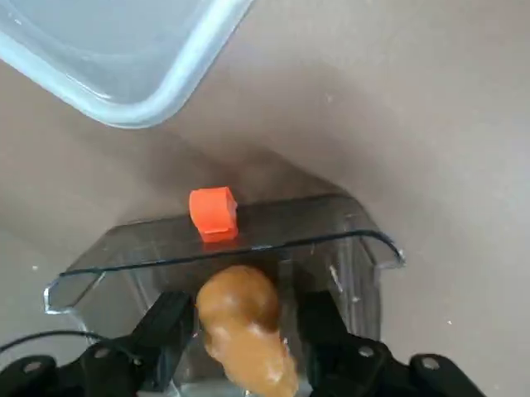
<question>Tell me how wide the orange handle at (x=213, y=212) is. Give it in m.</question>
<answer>0.018 m.</answer>
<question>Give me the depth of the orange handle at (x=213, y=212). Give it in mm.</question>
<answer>120 mm.</answer>
